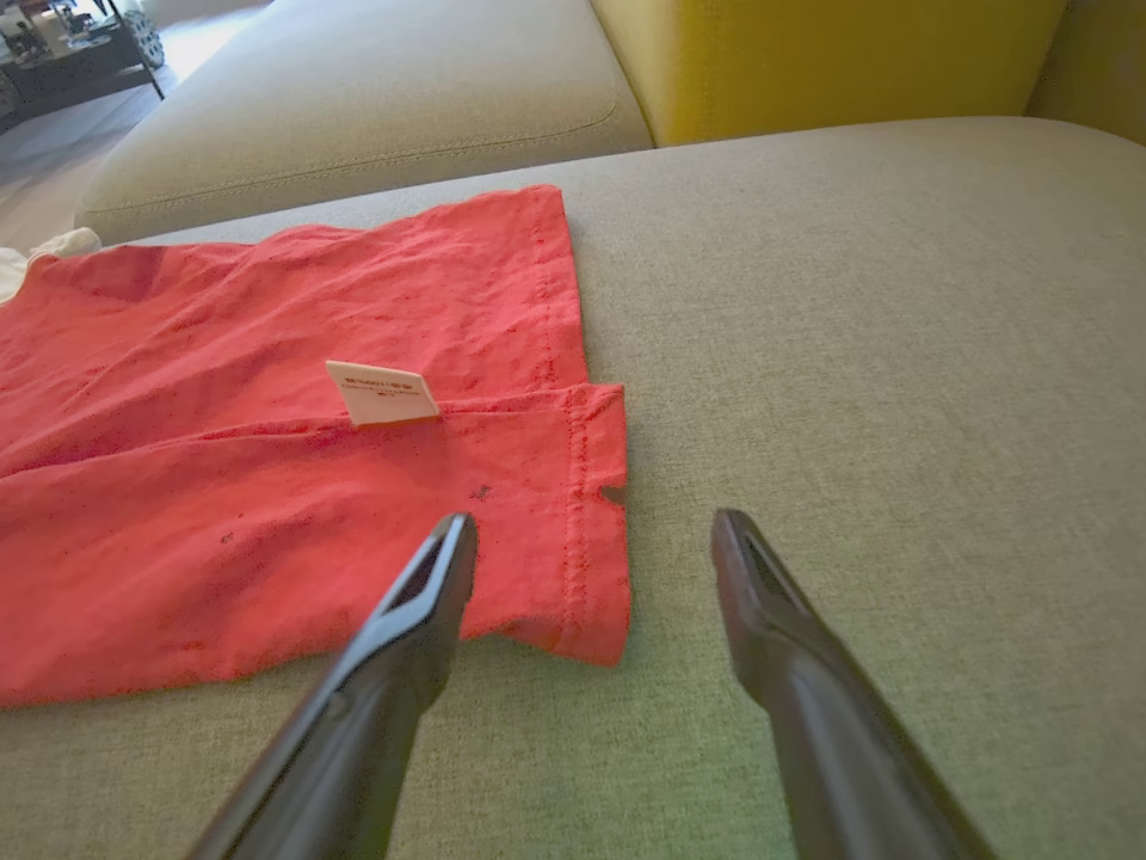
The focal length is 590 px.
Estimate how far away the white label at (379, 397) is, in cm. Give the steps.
Real size ≈ 3.0 cm
Edges: (340, 392), (437, 406)
Size in the image = √((437 − 340)² + (406 − 392)²) = 98 px
Depth = focal length × real size ÷ size in the image = 590 × 3.0 ÷ 98 = 18.1 cm
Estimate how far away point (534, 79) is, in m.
0.529
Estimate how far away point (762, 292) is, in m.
0.236
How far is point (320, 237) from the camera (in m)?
0.271
